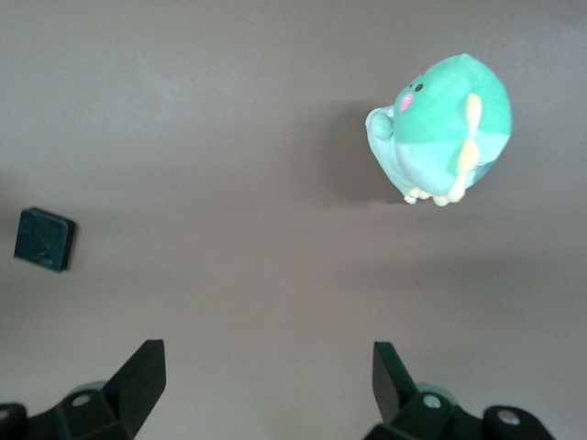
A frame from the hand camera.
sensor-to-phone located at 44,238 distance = 52.1 cm
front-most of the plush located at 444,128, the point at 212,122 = the plush located at 444,128
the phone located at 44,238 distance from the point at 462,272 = 61.9 cm
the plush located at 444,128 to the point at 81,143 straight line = 47.7 cm
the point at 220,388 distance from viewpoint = 58.0 cm
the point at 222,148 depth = 49.4 cm
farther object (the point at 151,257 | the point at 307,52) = the point at 151,257
